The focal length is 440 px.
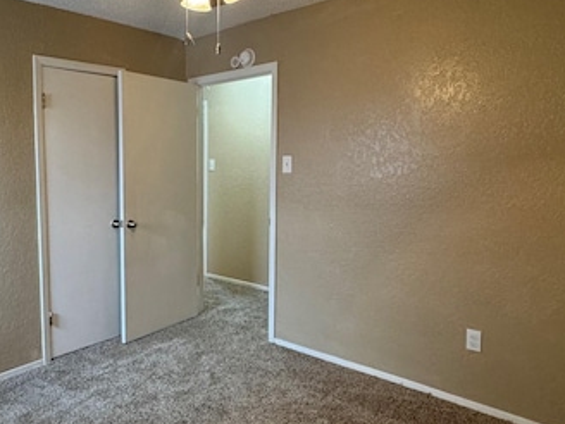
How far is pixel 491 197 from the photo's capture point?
252 centimetres

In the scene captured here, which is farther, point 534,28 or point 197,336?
point 197,336

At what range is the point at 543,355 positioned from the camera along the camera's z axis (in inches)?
97.4

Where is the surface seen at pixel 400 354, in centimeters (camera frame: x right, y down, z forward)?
(67, 86, 287)

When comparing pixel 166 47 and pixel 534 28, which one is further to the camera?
pixel 166 47

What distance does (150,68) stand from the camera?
10.8 ft

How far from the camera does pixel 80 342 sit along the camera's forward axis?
2982mm

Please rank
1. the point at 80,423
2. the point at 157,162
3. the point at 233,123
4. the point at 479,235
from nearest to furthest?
the point at 80,423, the point at 479,235, the point at 157,162, the point at 233,123

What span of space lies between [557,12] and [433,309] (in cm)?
162

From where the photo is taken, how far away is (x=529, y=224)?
2.44 metres

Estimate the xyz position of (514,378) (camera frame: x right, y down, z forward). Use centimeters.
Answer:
(115, 85, 255)

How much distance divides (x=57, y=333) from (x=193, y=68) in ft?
7.59

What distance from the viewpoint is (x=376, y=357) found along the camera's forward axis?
9.71ft

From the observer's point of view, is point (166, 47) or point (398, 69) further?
point (166, 47)

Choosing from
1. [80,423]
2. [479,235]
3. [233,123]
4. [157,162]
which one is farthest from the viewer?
[233,123]

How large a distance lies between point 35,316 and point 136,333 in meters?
0.78

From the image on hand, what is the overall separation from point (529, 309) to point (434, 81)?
128 centimetres

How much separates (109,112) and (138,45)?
594mm

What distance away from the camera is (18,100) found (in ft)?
8.10

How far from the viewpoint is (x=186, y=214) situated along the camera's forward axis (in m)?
3.59

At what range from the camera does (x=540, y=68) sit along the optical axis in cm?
235

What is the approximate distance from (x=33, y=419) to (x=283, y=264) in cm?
185

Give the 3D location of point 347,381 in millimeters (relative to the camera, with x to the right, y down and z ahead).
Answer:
(359, 1044, 2871)
